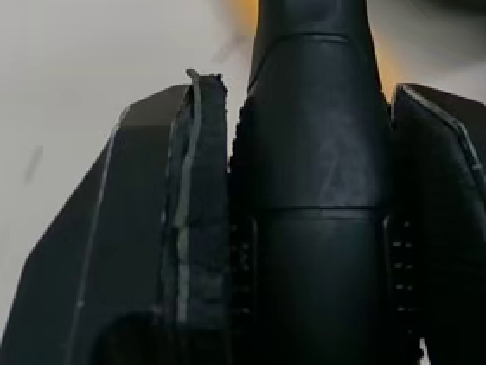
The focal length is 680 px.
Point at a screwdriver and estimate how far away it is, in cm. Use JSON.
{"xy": [324, 348], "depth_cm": 7.1}
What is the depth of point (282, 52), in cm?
9.0
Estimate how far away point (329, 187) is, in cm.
7.6
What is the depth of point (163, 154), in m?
0.07
